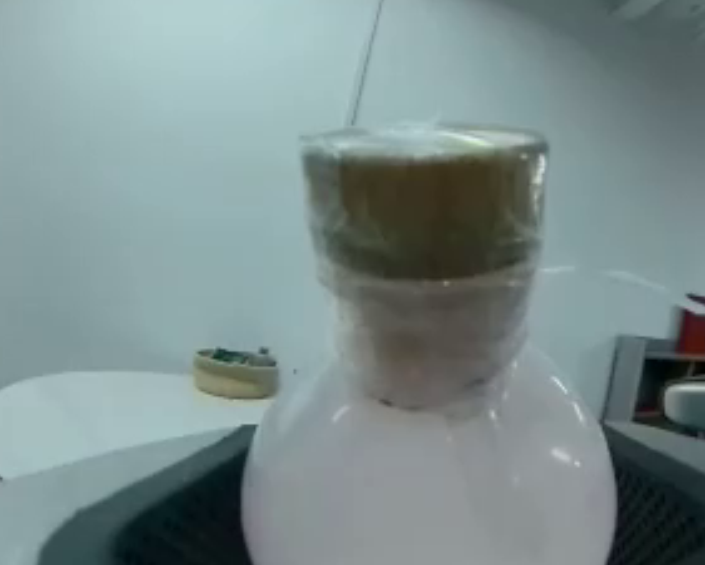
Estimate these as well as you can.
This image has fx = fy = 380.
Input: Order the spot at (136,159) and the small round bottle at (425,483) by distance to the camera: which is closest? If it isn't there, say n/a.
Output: The small round bottle at (425,483).
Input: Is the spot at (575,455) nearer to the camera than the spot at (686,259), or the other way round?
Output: The spot at (575,455).
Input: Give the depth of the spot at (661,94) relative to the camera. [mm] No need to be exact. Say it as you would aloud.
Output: One thousand one hundred eighty-one millimetres.
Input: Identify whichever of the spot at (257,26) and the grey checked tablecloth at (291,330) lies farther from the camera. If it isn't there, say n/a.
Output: n/a
